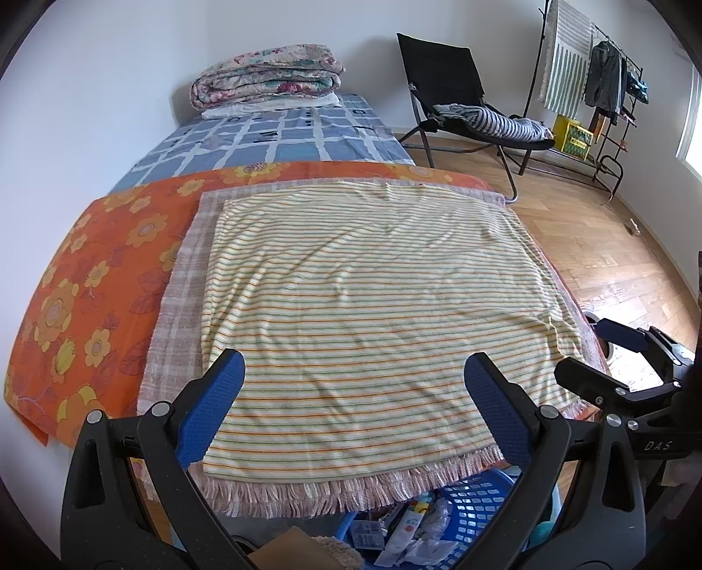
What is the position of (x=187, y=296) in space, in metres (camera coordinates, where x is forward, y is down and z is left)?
(0.315, 0.026, 0.220)

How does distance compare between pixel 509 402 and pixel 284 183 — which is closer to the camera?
pixel 509 402

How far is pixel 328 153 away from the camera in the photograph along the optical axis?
2.283 feet

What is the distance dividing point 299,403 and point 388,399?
89 millimetres

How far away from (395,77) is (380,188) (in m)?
1.509

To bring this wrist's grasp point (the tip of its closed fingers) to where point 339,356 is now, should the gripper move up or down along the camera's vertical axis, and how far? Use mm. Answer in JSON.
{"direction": "down", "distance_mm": 50}

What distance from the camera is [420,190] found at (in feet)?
1.695

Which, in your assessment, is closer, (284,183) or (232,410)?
(232,410)

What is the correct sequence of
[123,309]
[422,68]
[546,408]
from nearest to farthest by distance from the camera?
[546,408] → [123,309] → [422,68]

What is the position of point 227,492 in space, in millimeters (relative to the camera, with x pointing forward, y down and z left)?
(174, 203, 118)

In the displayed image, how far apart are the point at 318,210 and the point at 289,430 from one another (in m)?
0.337

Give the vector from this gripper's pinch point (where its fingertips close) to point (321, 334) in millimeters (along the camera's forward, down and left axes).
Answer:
(165, 29, 33)

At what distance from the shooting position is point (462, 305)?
337 mm

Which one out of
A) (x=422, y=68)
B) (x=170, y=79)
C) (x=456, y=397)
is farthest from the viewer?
(x=422, y=68)

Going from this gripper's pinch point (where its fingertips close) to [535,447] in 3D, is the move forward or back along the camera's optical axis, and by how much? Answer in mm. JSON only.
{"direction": "back", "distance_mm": 77}

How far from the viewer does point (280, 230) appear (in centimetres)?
40.0

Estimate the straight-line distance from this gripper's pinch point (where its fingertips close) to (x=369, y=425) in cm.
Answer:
15.1

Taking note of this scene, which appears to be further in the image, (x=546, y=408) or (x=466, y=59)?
(x=466, y=59)

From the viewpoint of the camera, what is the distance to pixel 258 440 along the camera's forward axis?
0.697ft

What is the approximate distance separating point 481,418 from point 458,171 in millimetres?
1463

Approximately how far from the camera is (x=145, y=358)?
0.257 m

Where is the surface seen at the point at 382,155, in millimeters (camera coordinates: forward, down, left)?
(704, -340, -85)

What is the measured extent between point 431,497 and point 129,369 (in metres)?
0.531

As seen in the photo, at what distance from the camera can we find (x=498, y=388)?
8.1 centimetres

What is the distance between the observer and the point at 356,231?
412 millimetres

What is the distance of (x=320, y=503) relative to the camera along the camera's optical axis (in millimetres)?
180

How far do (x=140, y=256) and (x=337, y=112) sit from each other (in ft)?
3.342
